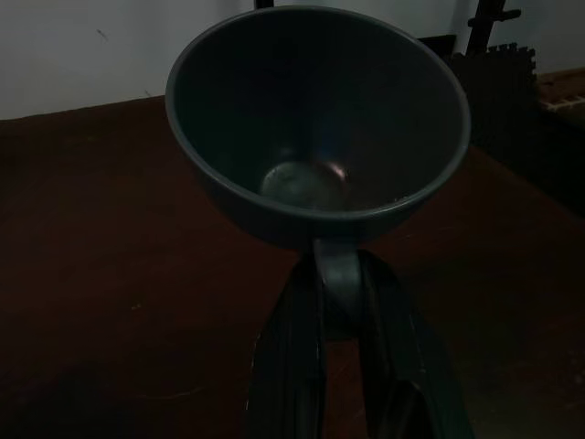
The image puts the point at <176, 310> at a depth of 261 millimeters.
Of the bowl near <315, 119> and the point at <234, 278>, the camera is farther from the point at <234, 278>.
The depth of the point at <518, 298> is 258 millimeters.
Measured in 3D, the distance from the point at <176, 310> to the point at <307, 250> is 189 millimeters.
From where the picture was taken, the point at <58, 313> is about 264 millimeters away.
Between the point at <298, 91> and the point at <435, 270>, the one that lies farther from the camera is the point at <435, 270>.
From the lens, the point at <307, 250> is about 102 millimeters away.
